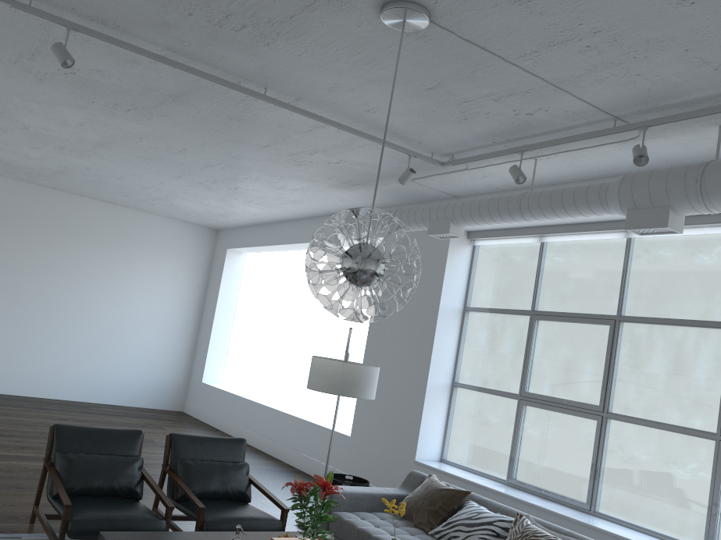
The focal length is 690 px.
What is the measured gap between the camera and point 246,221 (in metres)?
10.7

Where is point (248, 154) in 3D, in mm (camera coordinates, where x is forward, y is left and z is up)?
(6669, 1082, 1115)

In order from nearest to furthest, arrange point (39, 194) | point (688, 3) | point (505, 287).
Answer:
point (688, 3) < point (39, 194) < point (505, 287)

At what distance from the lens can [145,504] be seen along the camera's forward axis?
5.68m

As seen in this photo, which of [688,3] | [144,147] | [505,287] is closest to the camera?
[688,3]

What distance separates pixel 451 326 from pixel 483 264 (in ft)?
31.4

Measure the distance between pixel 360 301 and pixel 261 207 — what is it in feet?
20.5

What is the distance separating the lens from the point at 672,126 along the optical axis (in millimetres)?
4291

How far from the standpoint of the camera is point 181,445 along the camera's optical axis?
5216mm

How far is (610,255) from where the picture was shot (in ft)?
59.0

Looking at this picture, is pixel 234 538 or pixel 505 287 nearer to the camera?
pixel 234 538

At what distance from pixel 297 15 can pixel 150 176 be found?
17.7 ft

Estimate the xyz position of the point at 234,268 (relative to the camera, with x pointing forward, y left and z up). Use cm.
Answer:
(1184, 215, 2)

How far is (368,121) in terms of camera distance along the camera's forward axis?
203 inches

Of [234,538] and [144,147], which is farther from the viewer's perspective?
[144,147]

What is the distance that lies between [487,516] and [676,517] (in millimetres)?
15142

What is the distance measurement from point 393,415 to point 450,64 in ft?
13.6

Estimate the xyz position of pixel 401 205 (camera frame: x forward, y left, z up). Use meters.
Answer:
(7.78, -0.46, 0.72)

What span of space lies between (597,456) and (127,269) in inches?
330

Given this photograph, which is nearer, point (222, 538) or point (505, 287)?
point (222, 538)

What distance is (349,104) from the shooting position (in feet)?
15.9

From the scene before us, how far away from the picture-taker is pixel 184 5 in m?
3.77

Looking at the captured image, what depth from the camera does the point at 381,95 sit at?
459cm
